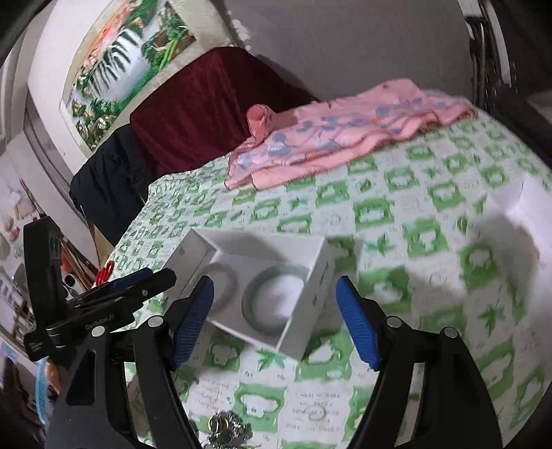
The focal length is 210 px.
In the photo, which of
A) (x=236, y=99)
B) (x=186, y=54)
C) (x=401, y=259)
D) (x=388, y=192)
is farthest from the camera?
(x=186, y=54)

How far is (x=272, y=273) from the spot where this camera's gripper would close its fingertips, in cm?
7.9

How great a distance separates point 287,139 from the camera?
1.323ft

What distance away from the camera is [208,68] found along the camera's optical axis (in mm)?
391

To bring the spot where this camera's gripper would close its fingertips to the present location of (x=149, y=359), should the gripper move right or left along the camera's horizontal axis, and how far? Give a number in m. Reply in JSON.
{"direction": "left", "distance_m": 0.042}

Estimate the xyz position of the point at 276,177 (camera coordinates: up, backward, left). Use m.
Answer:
(0.075, -0.324, -0.004)

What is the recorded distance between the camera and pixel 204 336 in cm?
19.3

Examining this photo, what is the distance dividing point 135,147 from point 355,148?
2.735 ft

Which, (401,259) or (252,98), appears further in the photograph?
(252,98)

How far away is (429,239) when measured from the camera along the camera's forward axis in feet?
0.524

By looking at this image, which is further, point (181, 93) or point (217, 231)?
point (181, 93)

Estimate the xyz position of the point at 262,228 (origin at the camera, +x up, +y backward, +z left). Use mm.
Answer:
(-3, -275, 15)

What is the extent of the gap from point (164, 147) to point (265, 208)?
1.628ft

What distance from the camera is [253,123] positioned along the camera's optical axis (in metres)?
0.470

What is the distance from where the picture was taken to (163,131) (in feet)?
1.776

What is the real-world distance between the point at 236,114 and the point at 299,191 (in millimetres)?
311

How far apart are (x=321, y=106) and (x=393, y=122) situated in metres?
0.300

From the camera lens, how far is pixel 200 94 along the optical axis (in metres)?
0.443

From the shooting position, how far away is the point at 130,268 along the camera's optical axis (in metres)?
0.369

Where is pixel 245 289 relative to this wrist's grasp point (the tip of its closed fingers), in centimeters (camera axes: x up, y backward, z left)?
(-2.6, -7.6, 3.0)

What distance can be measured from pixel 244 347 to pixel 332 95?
0.690 meters

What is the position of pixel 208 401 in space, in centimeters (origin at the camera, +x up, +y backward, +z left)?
(-15.9, -13.7, 5.9)

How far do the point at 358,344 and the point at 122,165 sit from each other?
0.969 metres

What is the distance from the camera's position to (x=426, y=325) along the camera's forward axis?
11.4 cm

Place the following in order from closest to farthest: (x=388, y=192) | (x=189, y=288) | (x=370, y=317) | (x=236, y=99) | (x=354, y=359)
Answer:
(x=370, y=317)
(x=354, y=359)
(x=388, y=192)
(x=189, y=288)
(x=236, y=99)

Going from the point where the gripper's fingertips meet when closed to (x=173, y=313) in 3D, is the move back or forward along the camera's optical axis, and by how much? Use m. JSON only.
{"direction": "back", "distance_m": 0.050}
